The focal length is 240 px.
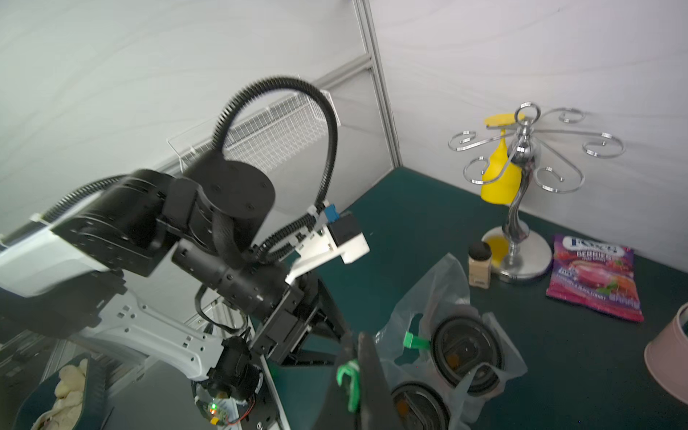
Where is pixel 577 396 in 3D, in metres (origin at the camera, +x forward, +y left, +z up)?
(0.386, -0.376, -0.274)

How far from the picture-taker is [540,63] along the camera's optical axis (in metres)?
0.445

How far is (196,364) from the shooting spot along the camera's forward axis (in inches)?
17.11

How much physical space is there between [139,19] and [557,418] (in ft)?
3.292

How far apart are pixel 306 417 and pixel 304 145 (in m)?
0.641

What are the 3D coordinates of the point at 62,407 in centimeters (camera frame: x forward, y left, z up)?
(61.8, 67.6, -43.0)

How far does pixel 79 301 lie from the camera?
321mm

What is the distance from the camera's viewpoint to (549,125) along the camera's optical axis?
0.485 metres

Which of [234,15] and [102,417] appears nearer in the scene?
[234,15]

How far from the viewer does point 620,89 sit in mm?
379

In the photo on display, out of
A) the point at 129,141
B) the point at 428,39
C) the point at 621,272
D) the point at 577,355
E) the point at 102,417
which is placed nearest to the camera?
the point at 577,355

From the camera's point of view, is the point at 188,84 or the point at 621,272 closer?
the point at 621,272

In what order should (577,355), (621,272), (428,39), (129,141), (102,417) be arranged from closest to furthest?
(577,355) → (621,272) → (129,141) → (428,39) → (102,417)

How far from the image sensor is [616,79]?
1.236ft

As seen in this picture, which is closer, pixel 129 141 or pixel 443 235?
pixel 129 141

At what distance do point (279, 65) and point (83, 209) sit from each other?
1.928 feet

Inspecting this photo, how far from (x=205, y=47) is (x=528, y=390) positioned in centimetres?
91.0

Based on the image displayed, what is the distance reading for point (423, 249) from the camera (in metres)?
0.682

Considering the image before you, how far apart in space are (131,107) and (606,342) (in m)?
1.024

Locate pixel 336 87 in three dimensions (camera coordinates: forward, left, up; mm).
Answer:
(764, 22, 375)

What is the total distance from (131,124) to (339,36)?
1.869ft

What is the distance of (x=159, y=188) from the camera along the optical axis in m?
0.234

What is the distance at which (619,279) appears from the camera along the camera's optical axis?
45.5cm
